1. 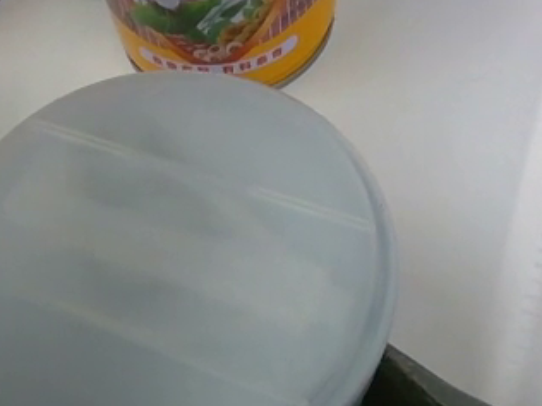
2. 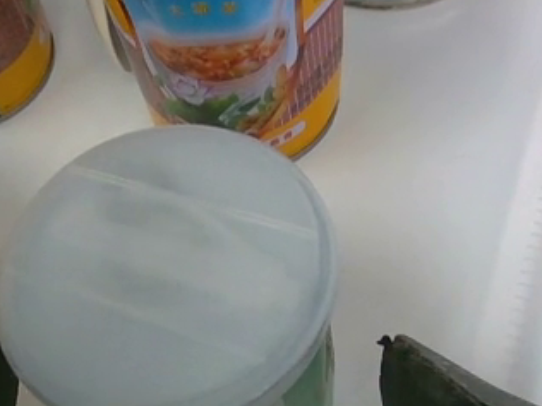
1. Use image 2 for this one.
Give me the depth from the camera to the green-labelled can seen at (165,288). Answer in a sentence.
The depth is 12.2 cm.
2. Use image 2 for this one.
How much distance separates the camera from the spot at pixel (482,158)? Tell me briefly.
Around 21.0 cm.
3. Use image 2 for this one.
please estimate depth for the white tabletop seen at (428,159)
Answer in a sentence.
It's about 21.3 cm away.
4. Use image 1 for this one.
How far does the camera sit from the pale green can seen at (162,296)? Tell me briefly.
Around 8.9 cm.
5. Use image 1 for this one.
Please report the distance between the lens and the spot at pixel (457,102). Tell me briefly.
Depth: 18.3 cm.
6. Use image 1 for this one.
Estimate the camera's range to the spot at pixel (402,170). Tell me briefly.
17.5 cm from the camera.
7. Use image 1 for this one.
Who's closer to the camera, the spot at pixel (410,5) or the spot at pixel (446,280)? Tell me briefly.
The spot at pixel (446,280), it seems.
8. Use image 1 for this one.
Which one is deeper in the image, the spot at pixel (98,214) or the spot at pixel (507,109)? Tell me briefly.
Probably the spot at pixel (507,109).
